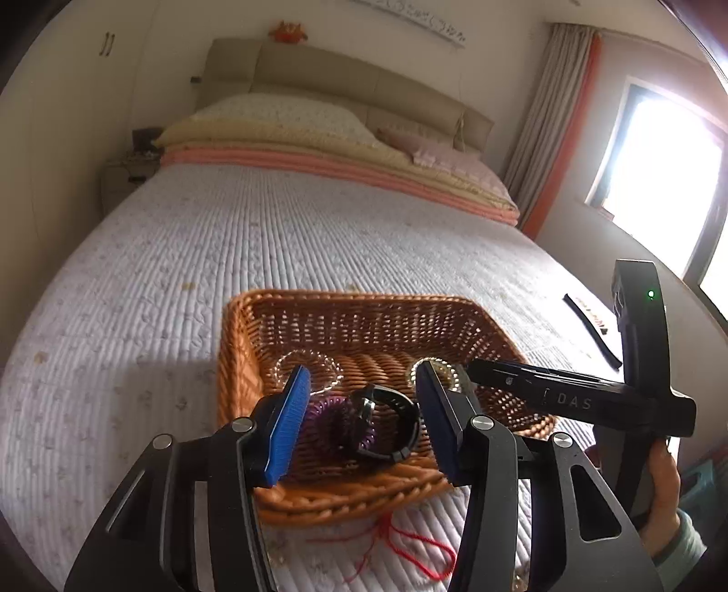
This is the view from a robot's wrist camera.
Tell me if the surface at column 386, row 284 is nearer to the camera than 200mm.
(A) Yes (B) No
(B)
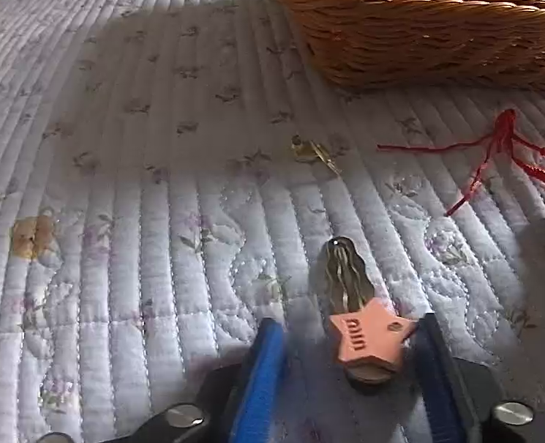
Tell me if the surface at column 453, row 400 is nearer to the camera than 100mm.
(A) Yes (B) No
(A)
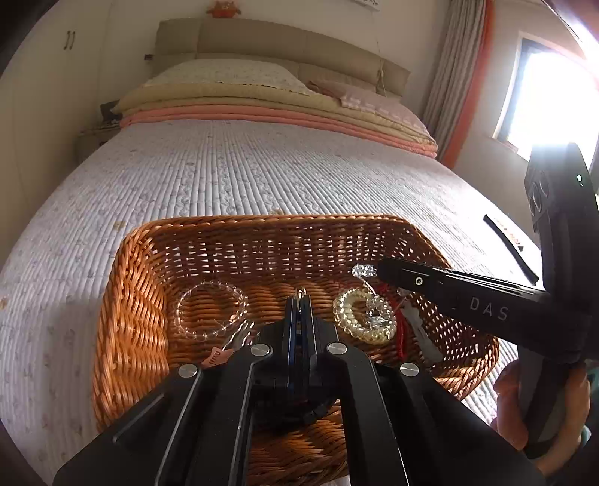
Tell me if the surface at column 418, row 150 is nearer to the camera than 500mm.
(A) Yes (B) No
(B)
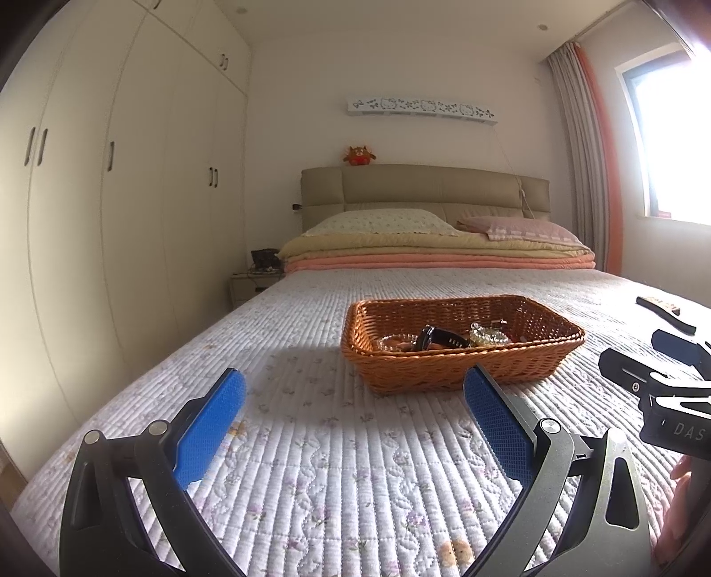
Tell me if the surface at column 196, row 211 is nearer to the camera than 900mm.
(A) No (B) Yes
(A)
